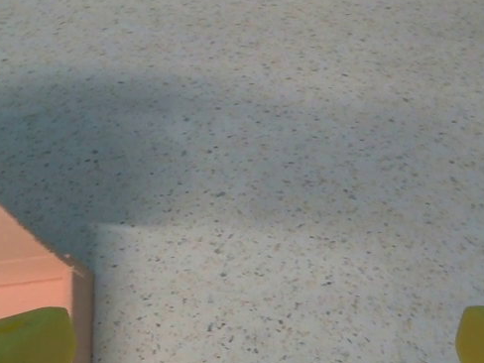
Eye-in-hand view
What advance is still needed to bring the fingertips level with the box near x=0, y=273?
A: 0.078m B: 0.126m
B
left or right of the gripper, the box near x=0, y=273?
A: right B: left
B
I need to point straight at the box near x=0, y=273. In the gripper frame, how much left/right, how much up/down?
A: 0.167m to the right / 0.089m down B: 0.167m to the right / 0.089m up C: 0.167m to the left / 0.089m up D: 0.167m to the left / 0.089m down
D
